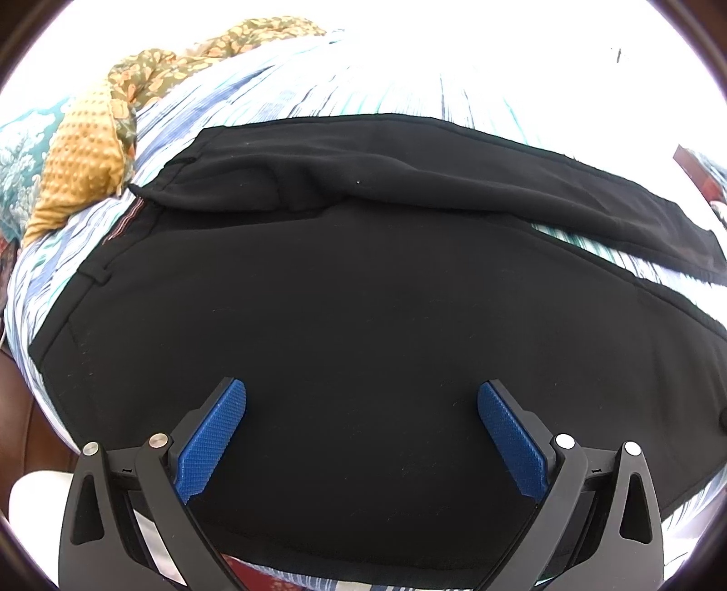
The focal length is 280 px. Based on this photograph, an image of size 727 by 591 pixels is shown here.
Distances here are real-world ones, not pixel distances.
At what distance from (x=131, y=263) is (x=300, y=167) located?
141 mm

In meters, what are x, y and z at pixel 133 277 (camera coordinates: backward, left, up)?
(-0.143, 0.151, 0.016)

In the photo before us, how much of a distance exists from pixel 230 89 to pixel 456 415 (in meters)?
0.606

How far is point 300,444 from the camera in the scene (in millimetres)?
94

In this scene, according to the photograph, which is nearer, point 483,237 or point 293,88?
point 483,237

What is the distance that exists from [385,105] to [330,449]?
1.241ft

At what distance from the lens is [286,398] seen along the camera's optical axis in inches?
4.12

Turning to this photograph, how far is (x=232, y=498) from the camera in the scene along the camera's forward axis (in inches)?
3.21

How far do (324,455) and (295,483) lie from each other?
1.6cm

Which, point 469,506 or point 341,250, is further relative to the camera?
point 341,250

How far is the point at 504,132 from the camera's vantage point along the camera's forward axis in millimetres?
282

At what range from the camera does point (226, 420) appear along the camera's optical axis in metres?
0.087

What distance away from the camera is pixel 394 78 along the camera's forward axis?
389 millimetres

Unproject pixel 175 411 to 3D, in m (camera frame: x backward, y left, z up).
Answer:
(-0.101, 0.084, -0.050)

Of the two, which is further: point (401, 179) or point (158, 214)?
point (158, 214)

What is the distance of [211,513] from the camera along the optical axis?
77 mm

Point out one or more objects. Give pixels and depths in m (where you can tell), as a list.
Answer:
- black pants (364,318): 0.126 m
- orange dotted pillow (82,164)

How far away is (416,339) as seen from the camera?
12.0cm
